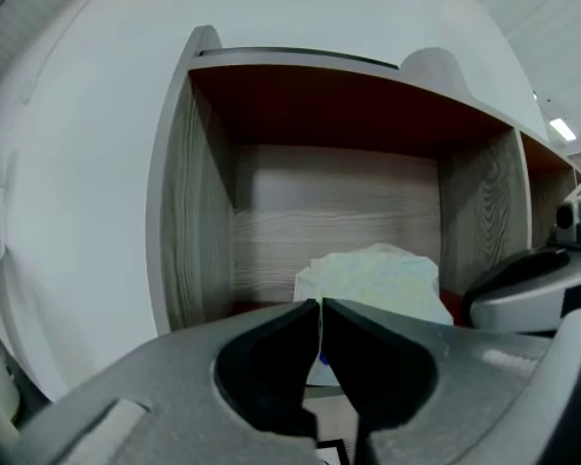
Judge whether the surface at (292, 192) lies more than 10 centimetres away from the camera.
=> Yes.
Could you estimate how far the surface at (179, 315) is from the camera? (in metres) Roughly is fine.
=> 0.11 metres.
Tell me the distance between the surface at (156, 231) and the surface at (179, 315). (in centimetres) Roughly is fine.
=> 6 centimetres.
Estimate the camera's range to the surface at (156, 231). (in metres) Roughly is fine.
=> 0.10 metres.
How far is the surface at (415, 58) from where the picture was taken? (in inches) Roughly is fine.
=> 5 inches.
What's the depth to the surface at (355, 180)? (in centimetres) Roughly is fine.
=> 22 centimetres.
